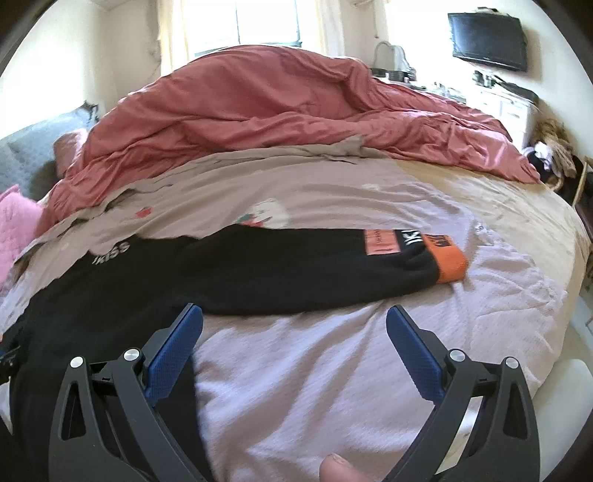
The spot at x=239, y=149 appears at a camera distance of 56.6 centimeters.
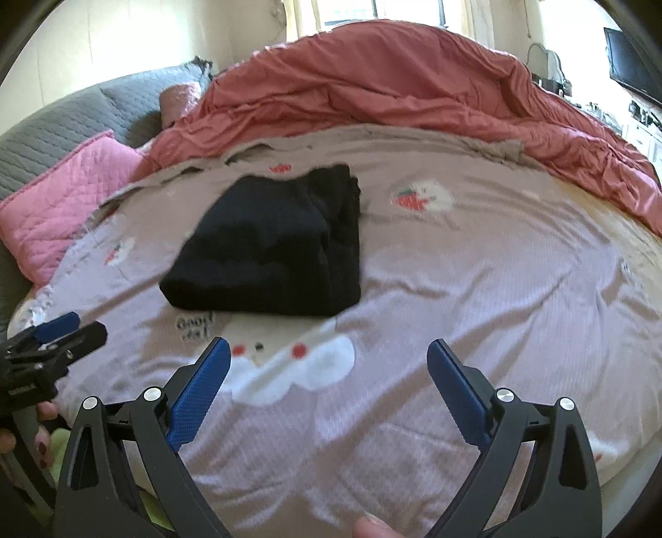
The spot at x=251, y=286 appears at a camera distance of 21.6 centimeters.
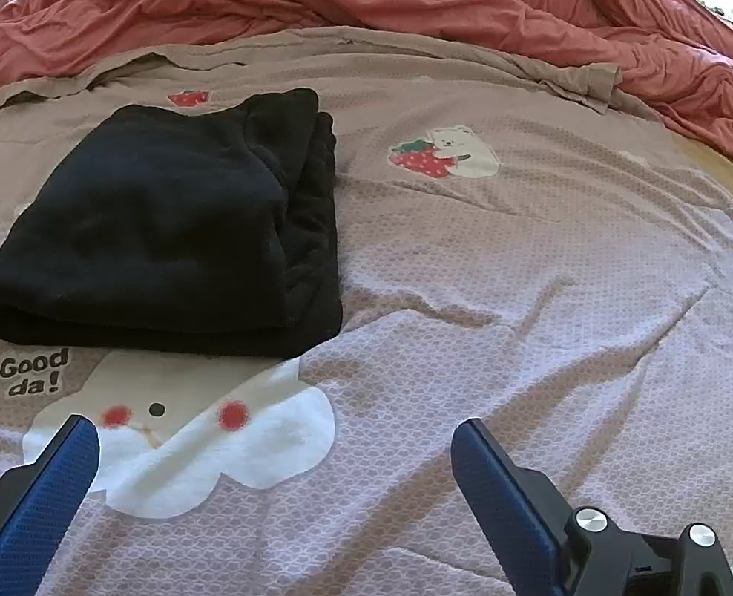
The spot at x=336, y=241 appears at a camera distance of 26.3 centimeters.
